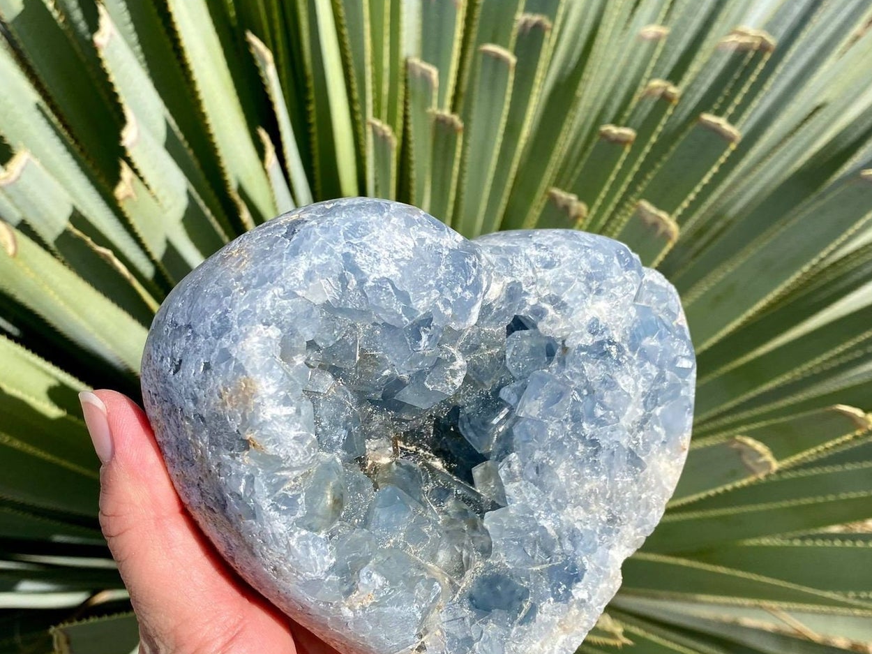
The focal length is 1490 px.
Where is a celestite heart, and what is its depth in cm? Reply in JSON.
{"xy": [423, 435], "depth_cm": 35.8}
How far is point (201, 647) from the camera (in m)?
0.336
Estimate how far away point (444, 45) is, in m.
0.431
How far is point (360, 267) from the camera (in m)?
0.320
